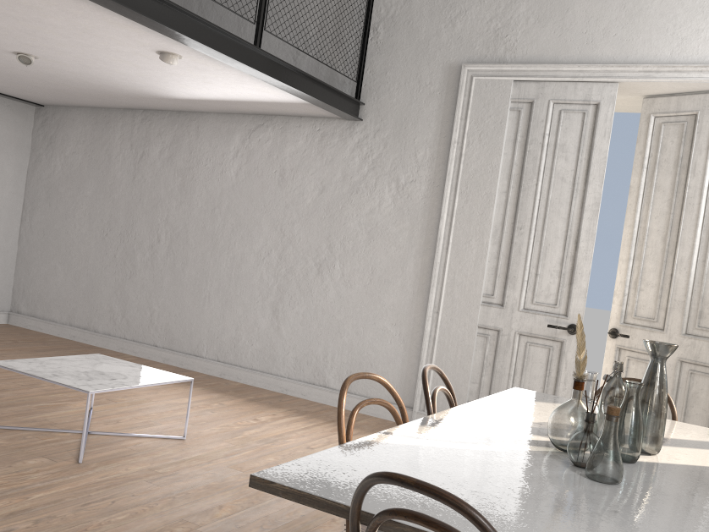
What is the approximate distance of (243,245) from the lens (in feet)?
22.8

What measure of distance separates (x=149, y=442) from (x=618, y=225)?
43.7 m

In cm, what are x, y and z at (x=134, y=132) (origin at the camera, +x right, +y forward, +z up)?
(-225, 766, 136)

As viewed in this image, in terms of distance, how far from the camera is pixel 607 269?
148ft

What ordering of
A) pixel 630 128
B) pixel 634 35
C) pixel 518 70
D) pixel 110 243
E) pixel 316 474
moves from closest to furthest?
pixel 316 474 < pixel 634 35 < pixel 518 70 < pixel 110 243 < pixel 630 128

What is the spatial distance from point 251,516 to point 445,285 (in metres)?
2.90

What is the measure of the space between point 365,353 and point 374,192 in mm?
1357

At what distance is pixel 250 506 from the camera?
3725mm

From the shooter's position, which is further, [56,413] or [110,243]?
[110,243]

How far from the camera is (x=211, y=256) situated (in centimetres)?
712

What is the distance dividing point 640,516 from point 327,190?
4988 millimetres

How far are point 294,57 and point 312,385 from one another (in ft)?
9.65

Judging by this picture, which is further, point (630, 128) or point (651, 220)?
point (630, 128)

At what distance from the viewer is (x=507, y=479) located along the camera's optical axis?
2.00 metres

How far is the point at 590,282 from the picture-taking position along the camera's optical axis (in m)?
45.6

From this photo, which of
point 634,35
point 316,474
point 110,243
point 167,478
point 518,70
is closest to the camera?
point 316,474

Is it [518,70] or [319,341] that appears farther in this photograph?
[319,341]

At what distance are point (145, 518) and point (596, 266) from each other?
147 feet

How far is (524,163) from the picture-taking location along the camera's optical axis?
5780mm

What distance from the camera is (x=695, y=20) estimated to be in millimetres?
5235

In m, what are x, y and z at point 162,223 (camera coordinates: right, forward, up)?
(-1.90, 7.43, 0.42)

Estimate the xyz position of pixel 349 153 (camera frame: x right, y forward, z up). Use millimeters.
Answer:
(-40, 6471, 968)

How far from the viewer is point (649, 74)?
5350 millimetres
